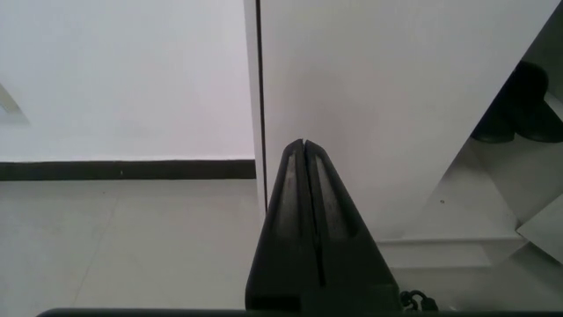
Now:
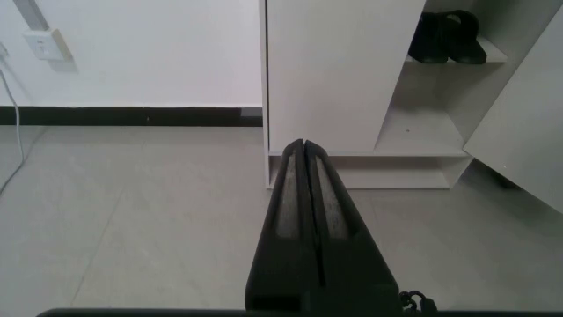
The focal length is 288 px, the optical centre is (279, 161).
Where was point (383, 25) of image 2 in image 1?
[438, 111]
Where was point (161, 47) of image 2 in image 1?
[128, 96]
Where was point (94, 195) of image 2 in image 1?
[48, 282]
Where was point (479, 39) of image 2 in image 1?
[546, 94]
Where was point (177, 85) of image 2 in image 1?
[153, 137]
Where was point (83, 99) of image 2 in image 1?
[39, 153]
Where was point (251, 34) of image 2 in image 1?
[242, 81]
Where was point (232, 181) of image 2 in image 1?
[222, 261]
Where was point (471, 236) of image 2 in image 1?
out of view
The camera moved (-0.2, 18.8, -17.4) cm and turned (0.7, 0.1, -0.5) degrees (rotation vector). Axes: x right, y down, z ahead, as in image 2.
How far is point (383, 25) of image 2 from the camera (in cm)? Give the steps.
Match in image 1: (438, 111)
Lens distortion: small
Without the rotation = (438, 111) rotated by (-0.7, -0.1, 0.5) degrees = (437, 116)
Parallax in y = 116 - 25 = 91 px
Pixels from centre = 116 - 161 = -45 px
Depth = (focal length * move down - pixels from centre * move ahead) / parallax = (288 * 18.8 - (-45) * (-17.4)) / 91 = (5414.4 - 783) / 91 = 4631.4 / 91 = 50.9 cm
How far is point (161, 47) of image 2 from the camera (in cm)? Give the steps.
Match in image 1: (128, 96)
Lens distortion: small
Without the rotation = (128, 96) rotated by (-0.7, -0.1, 0.5) degrees = (128, 98)
Parallax in y = 98 - 47 = 51 px
Pixels from centre = 98 - 161 = -63 px
Depth = (focal length * move down - pixels from centre * move ahead) / parallax = (288 * 18.8 - (-63) * (-17.4)) / 51 = (5414.4 - 1096.2) / 51 = 4318.2 / 51 = 84.7 cm
